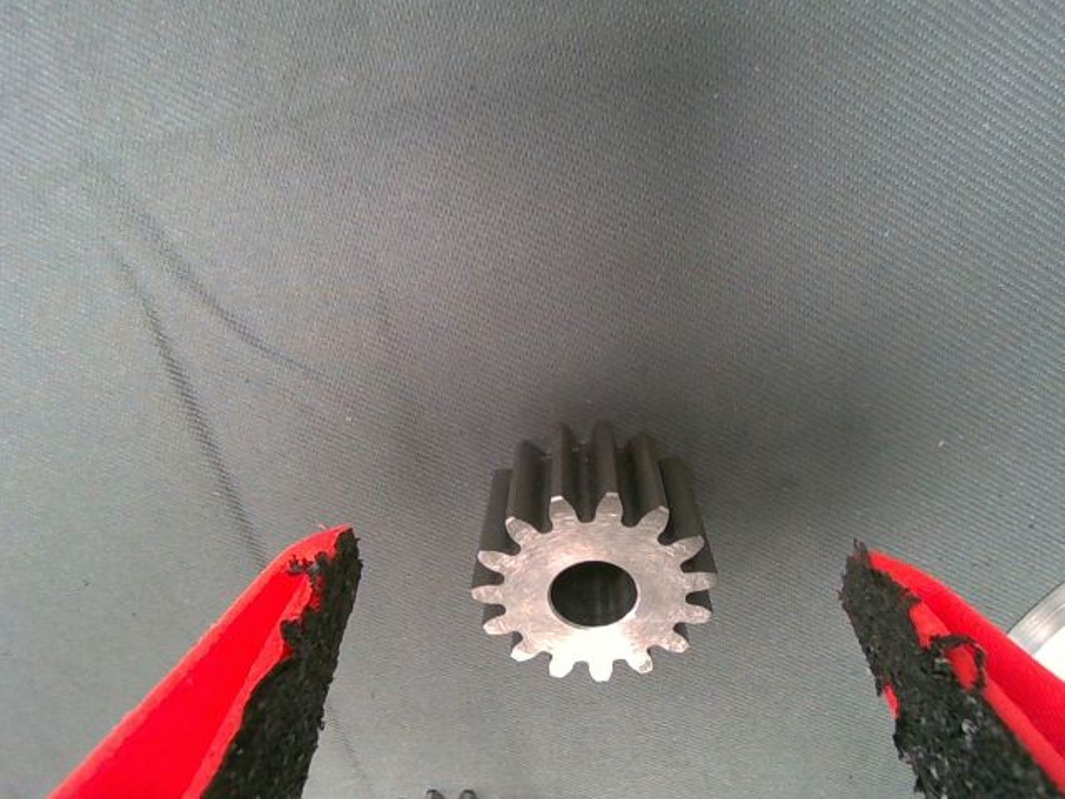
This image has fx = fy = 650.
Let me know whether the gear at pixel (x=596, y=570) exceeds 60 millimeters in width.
no
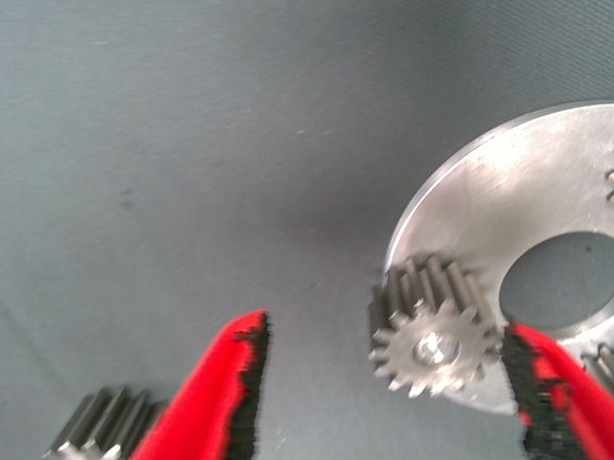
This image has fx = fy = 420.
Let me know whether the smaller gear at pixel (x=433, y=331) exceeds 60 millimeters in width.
no
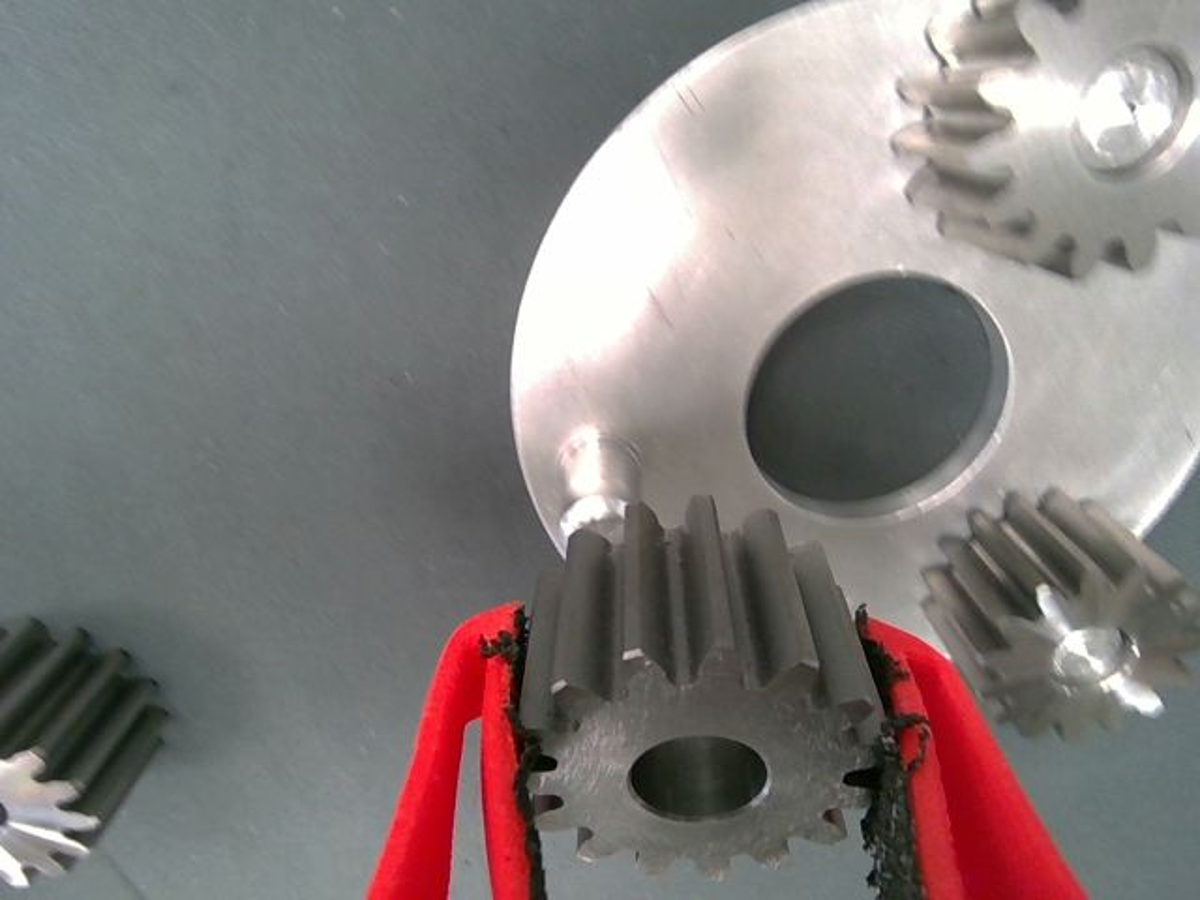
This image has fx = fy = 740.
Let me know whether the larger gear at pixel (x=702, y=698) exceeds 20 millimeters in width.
yes
